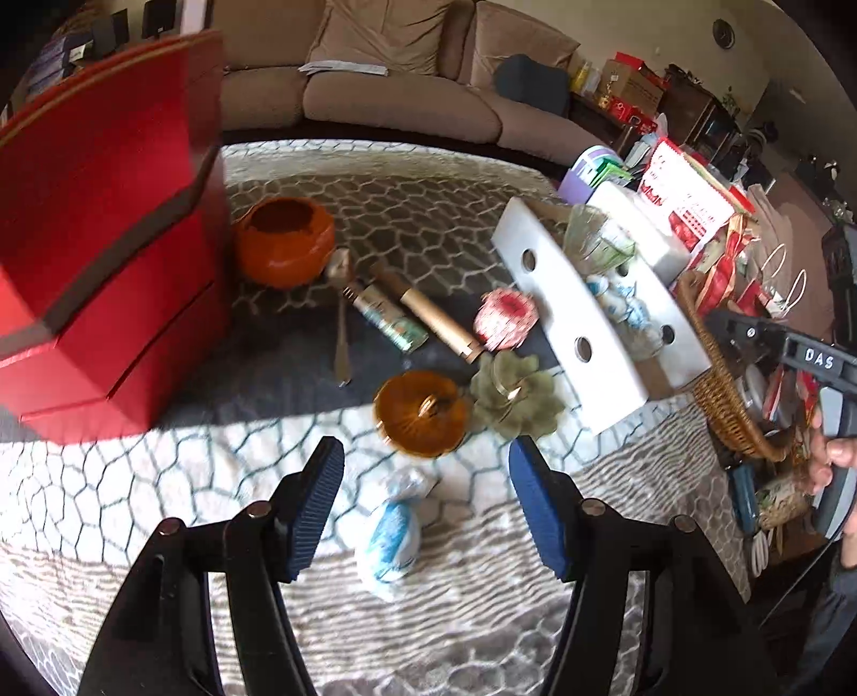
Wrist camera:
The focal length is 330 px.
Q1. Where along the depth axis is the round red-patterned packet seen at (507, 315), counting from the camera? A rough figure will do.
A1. About 25 cm

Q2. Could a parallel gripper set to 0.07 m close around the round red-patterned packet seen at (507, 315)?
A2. Yes

